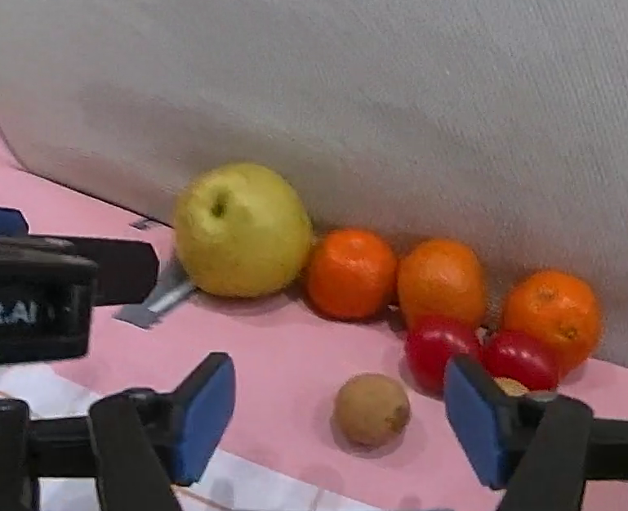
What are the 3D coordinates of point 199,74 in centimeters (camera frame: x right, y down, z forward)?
(-5.5, -8.4, 27.7)

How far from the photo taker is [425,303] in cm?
24.5

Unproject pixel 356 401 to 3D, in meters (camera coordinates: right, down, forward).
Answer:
(0.014, 0.050, 0.204)

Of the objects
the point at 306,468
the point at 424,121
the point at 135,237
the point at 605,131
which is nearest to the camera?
the point at 306,468

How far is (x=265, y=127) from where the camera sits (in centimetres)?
27.5

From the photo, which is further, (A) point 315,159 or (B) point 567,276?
(A) point 315,159

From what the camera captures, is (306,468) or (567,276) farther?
(567,276)

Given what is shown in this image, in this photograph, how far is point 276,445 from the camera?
0.666ft

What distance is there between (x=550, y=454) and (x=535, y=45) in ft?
0.625

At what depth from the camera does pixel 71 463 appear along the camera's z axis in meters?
0.086

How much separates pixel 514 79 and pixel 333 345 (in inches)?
5.14

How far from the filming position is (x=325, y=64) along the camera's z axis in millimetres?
254

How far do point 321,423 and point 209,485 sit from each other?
0.157ft

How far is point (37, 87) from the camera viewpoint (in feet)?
1.059

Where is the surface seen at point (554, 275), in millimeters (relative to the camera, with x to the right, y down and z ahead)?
(102, 9, 247)

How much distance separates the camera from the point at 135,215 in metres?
0.321

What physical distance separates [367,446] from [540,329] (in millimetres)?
84

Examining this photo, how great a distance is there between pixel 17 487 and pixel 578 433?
3.05 inches

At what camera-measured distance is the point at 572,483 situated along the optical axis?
6.8 centimetres

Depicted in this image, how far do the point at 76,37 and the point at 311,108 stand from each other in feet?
0.462

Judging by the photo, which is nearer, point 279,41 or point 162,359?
point 162,359

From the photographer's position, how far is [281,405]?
21.8 cm

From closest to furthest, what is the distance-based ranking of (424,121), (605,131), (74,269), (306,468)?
(74,269) → (306,468) → (605,131) → (424,121)
